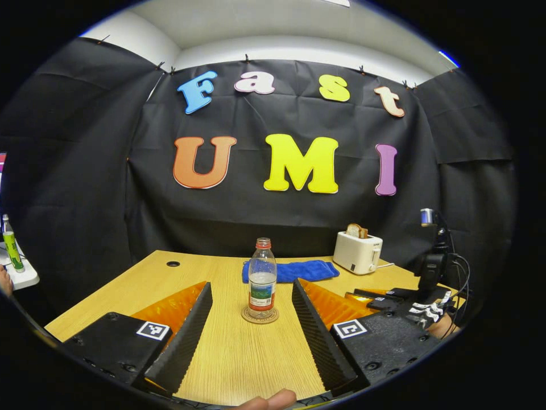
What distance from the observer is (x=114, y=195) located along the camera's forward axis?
578mm

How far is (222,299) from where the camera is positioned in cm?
39.5

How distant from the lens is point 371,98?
79.6 cm

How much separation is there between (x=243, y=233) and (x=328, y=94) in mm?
954

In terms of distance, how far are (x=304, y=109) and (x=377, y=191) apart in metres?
0.588

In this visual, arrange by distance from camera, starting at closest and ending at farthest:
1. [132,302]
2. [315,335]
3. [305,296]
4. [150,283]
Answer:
[315,335] < [305,296] < [132,302] < [150,283]

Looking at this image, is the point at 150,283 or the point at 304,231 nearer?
the point at 150,283

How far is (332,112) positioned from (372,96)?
0.382 metres

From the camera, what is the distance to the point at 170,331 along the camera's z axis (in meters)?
0.057

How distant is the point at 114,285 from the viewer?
307 millimetres

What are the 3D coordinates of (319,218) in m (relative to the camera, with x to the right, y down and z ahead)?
(0.206, 0.065, 0.765)

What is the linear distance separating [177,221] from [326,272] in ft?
2.141

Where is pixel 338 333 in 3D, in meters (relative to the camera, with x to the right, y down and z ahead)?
(0.033, 0.067, 0.060)

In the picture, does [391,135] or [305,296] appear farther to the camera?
[391,135]

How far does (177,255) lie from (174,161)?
1.586 feet

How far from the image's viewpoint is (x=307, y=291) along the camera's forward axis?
121 millimetres

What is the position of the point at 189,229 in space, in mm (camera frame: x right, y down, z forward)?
(-362, 120, 713)

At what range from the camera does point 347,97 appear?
805mm

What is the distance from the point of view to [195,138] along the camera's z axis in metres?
0.750

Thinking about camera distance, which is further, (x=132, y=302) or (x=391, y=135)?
(x=391, y=135)

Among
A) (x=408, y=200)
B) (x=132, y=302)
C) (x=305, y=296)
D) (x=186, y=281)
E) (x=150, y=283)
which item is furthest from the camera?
(x=408, y=200)

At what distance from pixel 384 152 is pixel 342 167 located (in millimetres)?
258

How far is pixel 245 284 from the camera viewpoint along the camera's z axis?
499 mm
